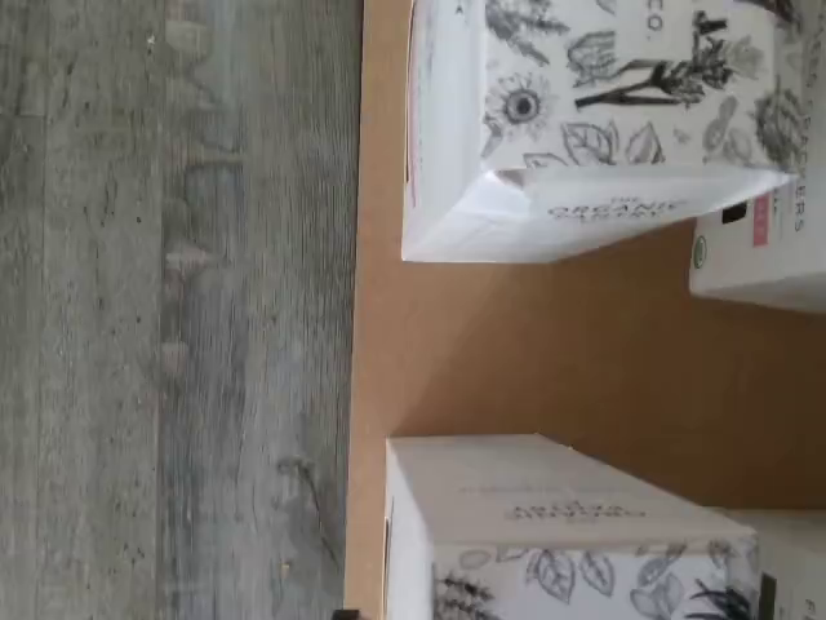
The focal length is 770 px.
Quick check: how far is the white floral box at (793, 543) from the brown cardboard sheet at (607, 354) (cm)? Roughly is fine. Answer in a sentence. Taking depth into account, the white floral box at (793, 543) and the brown cardboard sheet at (607, 354) are 10 centimetres apart.
